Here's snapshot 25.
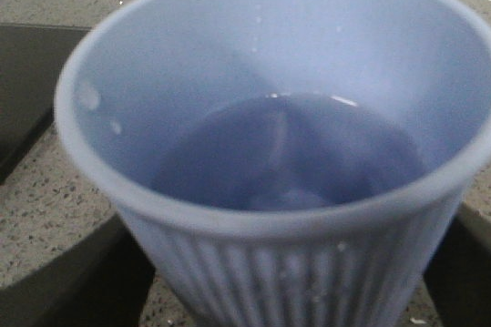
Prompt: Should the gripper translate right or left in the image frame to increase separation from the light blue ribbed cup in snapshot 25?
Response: left

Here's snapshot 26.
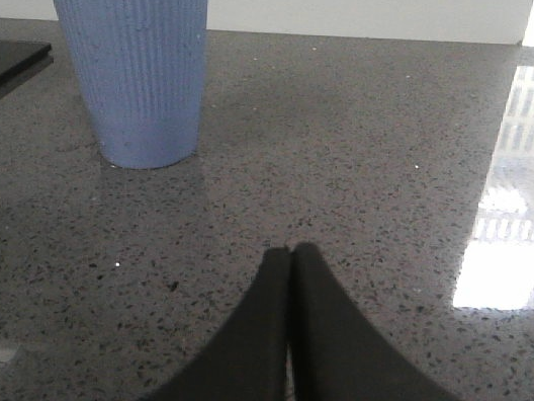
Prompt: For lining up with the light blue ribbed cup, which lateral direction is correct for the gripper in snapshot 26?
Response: left

